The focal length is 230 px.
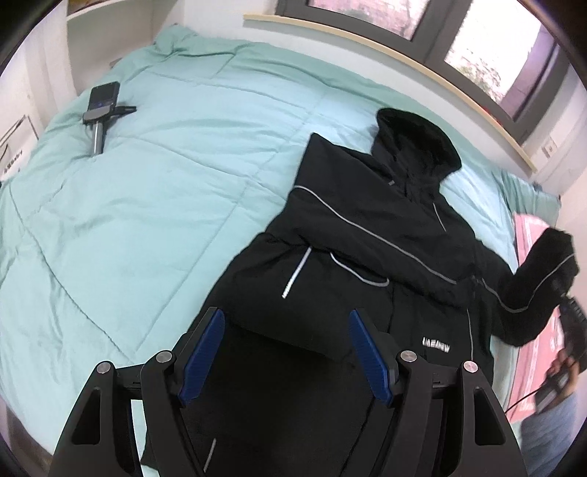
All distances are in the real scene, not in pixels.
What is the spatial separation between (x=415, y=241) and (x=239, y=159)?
37.0 centimetres

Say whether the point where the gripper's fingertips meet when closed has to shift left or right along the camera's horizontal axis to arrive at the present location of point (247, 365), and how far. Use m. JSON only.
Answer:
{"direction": "left", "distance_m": 0.048}

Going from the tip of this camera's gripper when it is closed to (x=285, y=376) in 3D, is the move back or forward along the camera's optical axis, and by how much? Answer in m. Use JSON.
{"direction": "forward", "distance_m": 0.106}

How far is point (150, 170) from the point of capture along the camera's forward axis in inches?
13.24

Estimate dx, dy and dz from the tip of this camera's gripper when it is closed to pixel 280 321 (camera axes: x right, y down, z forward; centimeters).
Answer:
(-1.1, 5.3, 13.7)

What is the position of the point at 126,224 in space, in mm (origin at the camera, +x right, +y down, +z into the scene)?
(-254, -39, 285)

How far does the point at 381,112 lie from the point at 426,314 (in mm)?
497

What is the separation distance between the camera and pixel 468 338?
1.037 feet

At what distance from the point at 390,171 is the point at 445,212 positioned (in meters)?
0.178

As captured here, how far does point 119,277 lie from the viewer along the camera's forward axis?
24.9cm

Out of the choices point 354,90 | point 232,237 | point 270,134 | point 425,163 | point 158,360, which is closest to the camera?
point 158,360

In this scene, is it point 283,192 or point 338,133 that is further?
point 338,133

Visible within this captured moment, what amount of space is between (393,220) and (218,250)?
1.029 feet

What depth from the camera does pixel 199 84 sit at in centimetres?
50.4

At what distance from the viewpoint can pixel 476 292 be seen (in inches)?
14.53

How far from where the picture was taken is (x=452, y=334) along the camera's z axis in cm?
31.4

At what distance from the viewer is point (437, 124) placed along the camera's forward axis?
1.999 feet

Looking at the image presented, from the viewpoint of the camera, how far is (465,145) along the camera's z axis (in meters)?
0.611

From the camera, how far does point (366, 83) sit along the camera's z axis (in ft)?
2.028

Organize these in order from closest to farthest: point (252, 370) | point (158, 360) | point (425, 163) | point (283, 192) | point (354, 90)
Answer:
point (158, 360), point (252, 370), point (283, 192), point (425, 163), point (354, 90)

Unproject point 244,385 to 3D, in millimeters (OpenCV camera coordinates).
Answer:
(-51, 154, 222)

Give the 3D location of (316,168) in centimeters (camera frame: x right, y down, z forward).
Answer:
(4.9, -14.9, 40.1)

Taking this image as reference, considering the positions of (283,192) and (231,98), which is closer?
(283,192)

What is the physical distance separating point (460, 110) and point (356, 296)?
0.849m

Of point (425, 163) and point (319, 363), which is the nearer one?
point (319, 363)

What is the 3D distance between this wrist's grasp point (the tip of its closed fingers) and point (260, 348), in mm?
146

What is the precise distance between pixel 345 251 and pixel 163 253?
0.260 m
